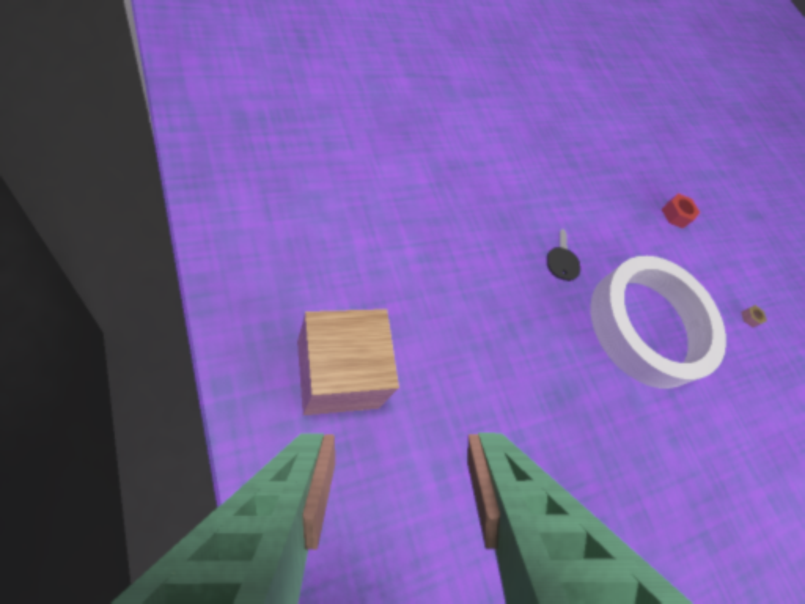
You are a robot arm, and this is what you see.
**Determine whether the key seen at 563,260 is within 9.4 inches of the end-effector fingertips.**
No.

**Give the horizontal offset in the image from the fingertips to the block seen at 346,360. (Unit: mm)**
Left by 28 millimetres.

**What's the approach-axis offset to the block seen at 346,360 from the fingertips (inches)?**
6.3 inches.

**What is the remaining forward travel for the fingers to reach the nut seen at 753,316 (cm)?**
31.1 centimetres.

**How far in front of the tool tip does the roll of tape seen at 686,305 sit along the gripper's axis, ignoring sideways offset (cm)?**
29.6 centimetres.

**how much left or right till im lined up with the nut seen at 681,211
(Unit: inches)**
Right by 9.7 inches.

